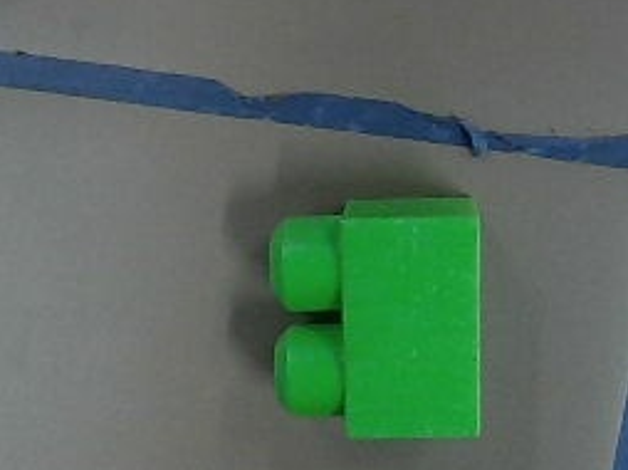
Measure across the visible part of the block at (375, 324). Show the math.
Real size ≈ 6.5 cm
Edge pixels: (375, 201), (375, 436)
Size in pixels = 436 - 201 = 235 px
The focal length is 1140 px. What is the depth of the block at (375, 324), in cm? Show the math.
Distance = focal length · real size / size in pixels = 1140 · 6.5 / 235 = 31.5 cm
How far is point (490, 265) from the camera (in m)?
0.34
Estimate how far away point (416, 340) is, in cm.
30.9
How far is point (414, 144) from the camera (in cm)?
33.0
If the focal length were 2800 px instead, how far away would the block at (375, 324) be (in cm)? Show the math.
Distance = focal length · real size / size in pixels = 2800 · 6.5 / 235 = 77.4 cm
